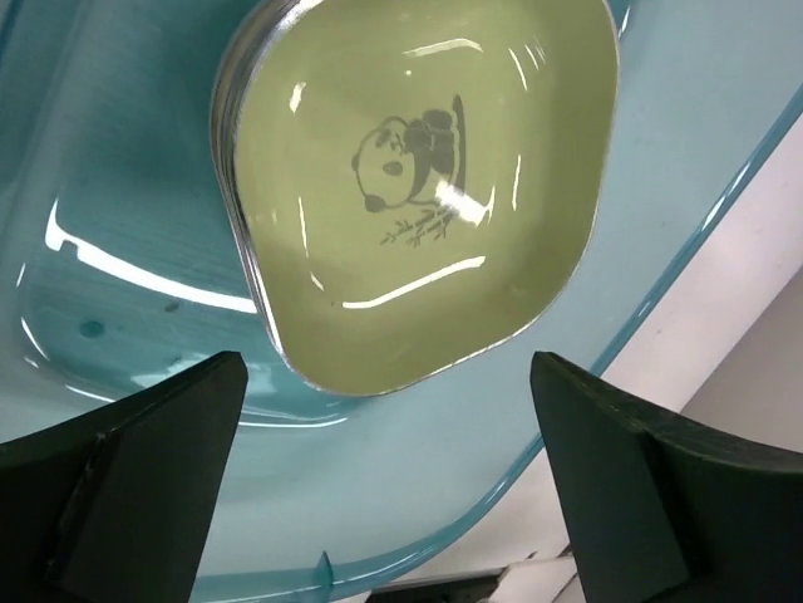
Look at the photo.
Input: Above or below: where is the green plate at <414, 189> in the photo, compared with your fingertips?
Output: above
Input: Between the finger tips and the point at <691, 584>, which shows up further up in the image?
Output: the finger tips
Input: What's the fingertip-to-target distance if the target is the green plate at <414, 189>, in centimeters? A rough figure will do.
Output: roughly 10 cm
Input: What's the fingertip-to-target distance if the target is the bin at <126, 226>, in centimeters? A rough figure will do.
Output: roughly 11 cm
